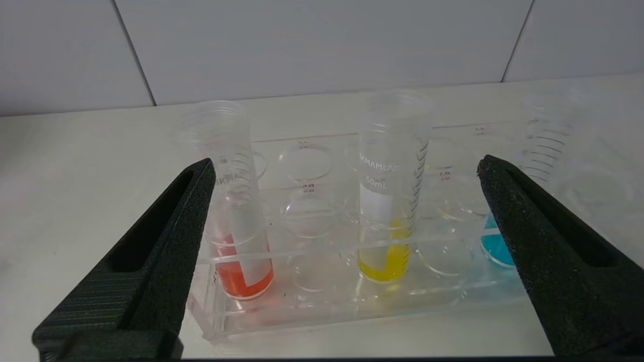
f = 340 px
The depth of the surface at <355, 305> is 20.8 cm.
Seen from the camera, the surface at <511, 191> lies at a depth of 9.8 cm.
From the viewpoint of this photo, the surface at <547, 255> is 8.1 cm away.
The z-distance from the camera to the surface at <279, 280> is 21.6 cm.
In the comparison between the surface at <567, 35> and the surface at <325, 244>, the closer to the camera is the surface at <325, 244>.
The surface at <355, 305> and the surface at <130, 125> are 29.3 cm apart.
